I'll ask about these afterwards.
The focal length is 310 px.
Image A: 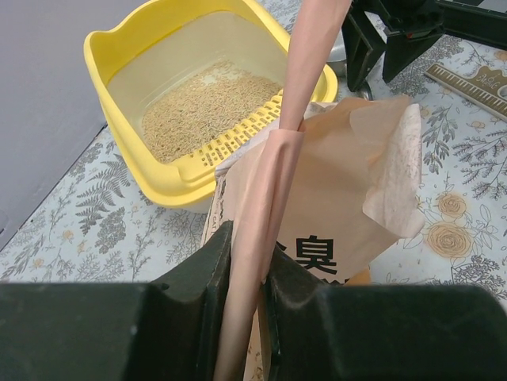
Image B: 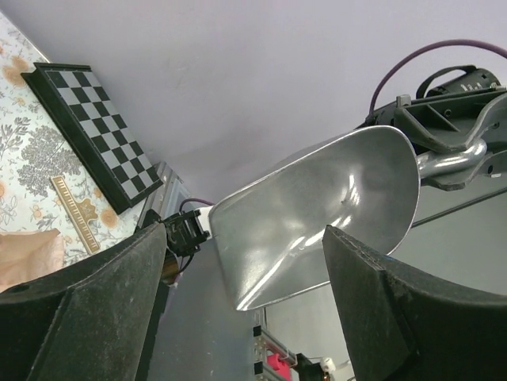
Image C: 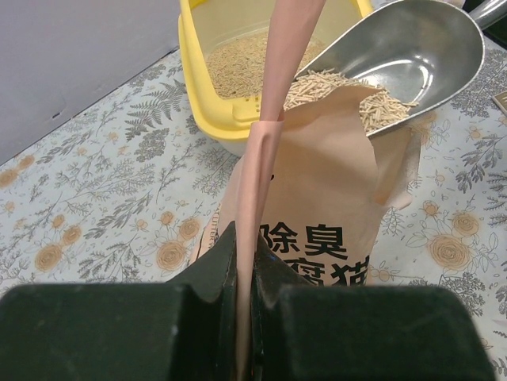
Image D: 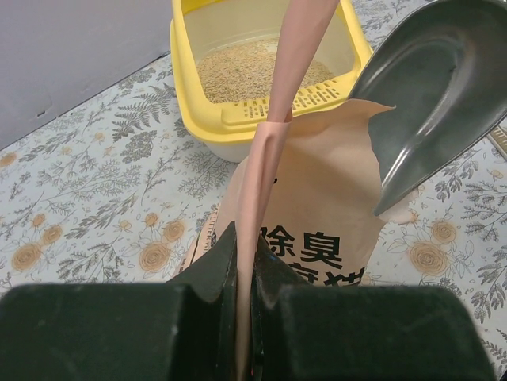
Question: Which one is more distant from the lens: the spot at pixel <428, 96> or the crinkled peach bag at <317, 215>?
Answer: the spot at pixel <428, 96>

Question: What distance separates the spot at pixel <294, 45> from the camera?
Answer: 100 mm

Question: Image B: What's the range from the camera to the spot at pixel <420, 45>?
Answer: 687 mm

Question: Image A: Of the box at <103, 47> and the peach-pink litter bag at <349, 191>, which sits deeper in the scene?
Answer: the box

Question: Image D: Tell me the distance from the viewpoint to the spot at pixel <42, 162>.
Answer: 512 mm

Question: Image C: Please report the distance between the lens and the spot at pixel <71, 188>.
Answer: 489 mm

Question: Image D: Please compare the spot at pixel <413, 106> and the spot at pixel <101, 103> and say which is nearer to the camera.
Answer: the spot at pixel <413, 106>

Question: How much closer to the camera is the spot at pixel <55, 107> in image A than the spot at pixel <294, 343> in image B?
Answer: 1872 mm

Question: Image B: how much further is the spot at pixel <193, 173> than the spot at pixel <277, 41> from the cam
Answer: 228 mm

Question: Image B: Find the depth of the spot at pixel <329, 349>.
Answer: 2285 mm

